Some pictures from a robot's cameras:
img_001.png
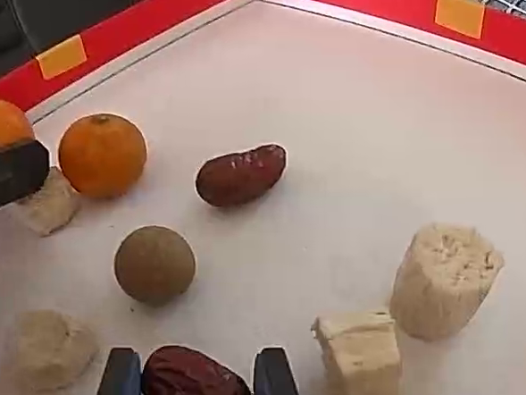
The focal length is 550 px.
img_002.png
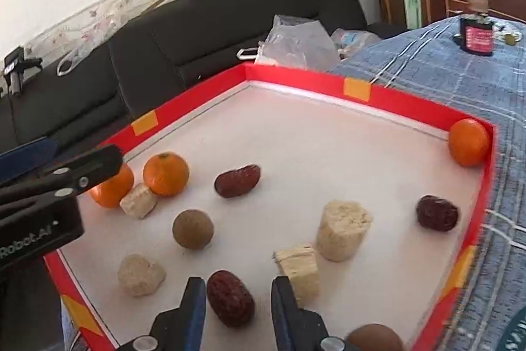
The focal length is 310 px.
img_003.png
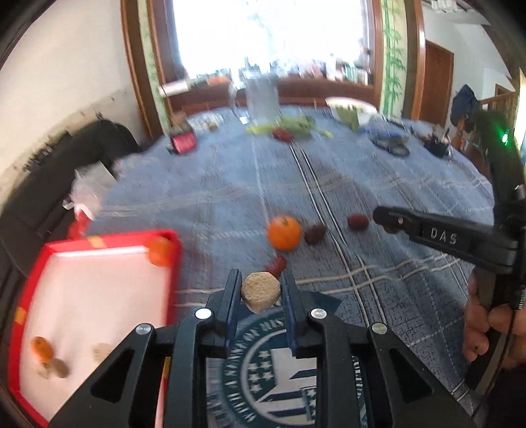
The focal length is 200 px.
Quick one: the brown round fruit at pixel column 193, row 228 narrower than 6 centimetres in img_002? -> yes
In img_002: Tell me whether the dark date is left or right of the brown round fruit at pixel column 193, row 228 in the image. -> right
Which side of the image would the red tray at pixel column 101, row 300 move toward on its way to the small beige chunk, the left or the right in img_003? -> right
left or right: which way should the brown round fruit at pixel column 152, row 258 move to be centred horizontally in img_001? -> right
